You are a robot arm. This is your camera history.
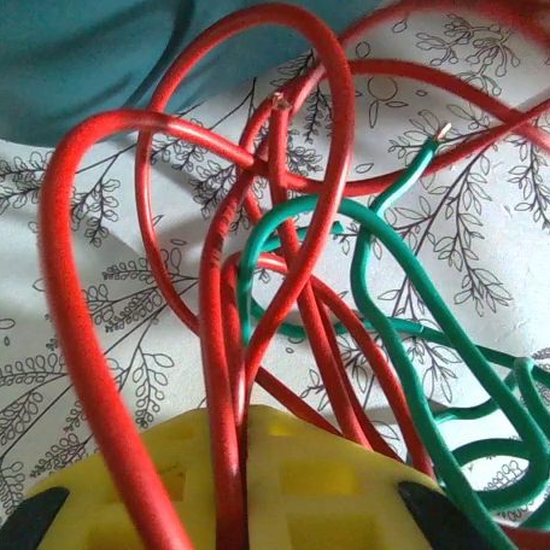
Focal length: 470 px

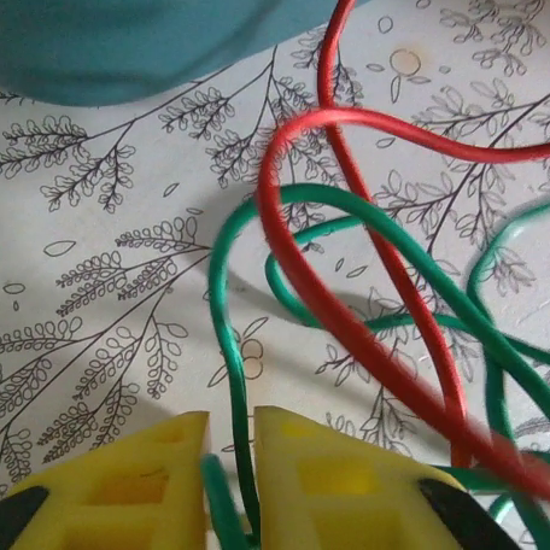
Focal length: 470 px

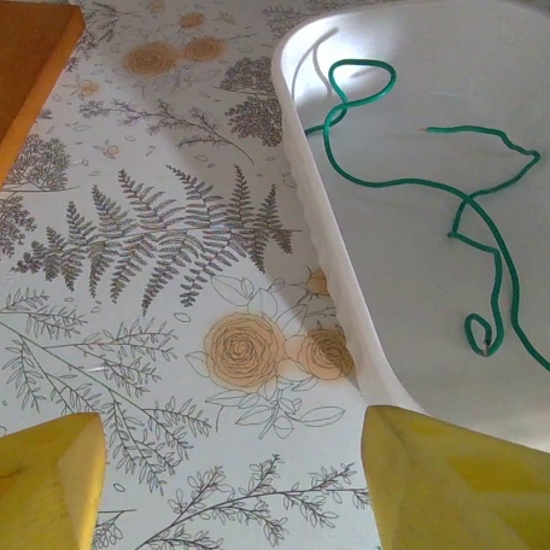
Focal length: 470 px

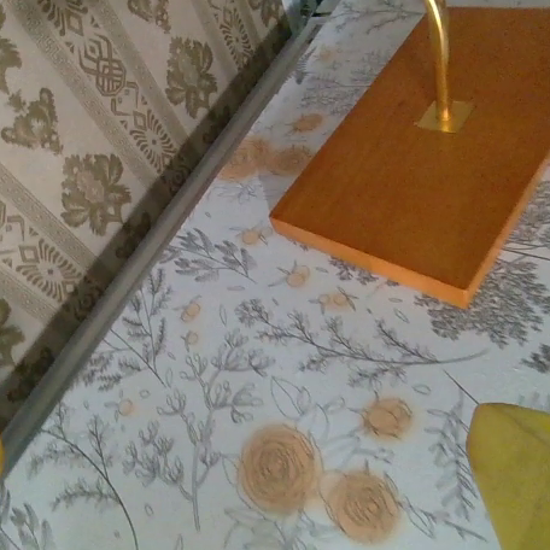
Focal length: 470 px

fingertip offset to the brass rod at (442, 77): 12 cm to the right, 5 cm up, 20 cm forward
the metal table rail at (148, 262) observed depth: 33 cm
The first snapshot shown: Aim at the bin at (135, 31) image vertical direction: Up
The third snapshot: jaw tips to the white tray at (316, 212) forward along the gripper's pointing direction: 12 cm
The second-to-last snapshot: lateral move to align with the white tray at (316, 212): 4 cm to the right
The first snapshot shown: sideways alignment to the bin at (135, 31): 2 cm to the left
